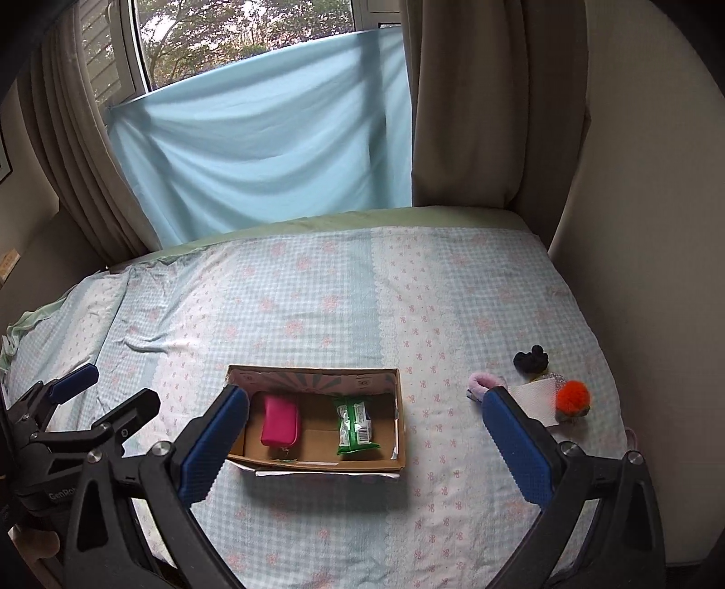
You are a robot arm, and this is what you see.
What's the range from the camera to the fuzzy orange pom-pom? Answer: 38.9 cm
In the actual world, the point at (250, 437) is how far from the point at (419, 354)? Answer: 38.7 cm
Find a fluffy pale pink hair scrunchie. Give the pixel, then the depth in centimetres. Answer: (485, 381), 46.4 cm
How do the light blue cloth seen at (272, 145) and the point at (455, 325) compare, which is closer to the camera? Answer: the point at (455, 325)
